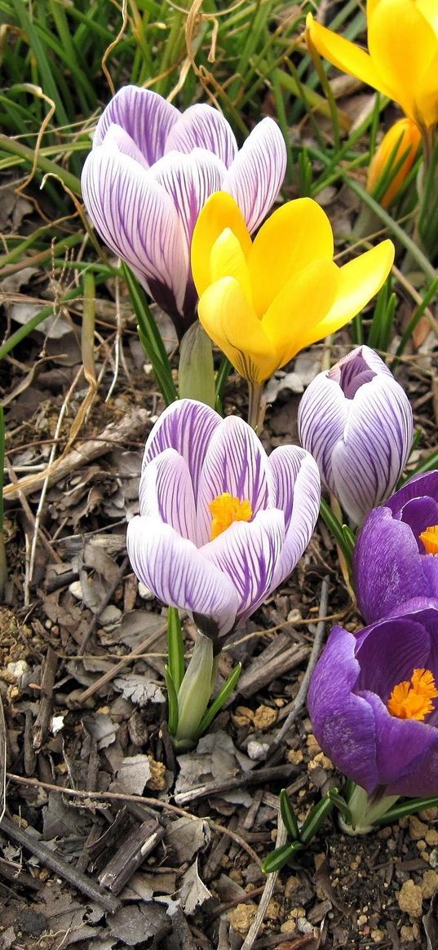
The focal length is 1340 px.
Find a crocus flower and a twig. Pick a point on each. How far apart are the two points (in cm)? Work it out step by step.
Crocus flower: at (171, 184), depth ≈ 31.2 cm
Twig: at (137, 801), depth ≈ 32.7 cm
Gap across the image ≈ 14.7 cm
Depth gap = 32.7 - 31.2 = 1.5 cm
Total distance = sqrt(gap across the image^2 + depth gap^2) = sqrt(14.7^2 + 1.5^2) = 14.8 cm
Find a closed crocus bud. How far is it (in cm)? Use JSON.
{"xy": [357, 430], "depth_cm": 30.8}
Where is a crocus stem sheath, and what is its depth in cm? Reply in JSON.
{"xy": [195, 691], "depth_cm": 31.6}
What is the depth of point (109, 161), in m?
0.30
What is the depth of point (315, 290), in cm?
29.2
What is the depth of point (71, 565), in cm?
37.4
